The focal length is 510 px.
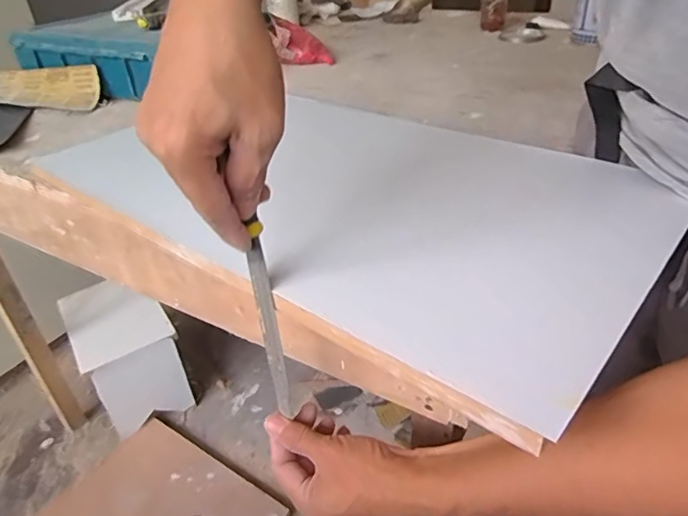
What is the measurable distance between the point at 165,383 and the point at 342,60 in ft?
2.832

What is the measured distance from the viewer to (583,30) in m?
1.009

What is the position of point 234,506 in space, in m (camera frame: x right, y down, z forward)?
(-0.234, 0.528, 1.087)

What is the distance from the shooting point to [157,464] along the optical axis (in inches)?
45.41

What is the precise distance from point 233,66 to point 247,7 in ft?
0.109

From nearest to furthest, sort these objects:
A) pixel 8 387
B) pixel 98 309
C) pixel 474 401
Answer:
pixel 474 401 < pixel 98 309 < pixel 8 387

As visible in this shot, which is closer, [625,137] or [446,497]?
[446,497]

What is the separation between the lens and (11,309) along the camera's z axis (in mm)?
1064

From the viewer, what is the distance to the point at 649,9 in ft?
1.002

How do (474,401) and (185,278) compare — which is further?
(185,278)

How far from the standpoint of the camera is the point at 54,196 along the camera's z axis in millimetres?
625

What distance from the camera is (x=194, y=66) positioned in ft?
0.892

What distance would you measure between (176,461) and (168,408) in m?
0.168

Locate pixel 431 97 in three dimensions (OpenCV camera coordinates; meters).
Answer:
(0.141, -0.259, 0.828)

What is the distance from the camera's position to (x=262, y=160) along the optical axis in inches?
12.02

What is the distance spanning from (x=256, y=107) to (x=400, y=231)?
8.66 inches

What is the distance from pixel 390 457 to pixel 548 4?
2.563m

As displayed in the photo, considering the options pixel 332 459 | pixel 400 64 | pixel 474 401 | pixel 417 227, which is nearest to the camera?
pixel 474 401

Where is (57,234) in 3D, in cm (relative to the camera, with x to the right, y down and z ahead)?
(-38.2, -3.2, 67.8)

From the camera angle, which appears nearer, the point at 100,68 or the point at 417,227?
the point at 417,227

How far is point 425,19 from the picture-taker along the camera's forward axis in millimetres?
1300

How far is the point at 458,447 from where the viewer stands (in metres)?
0.393
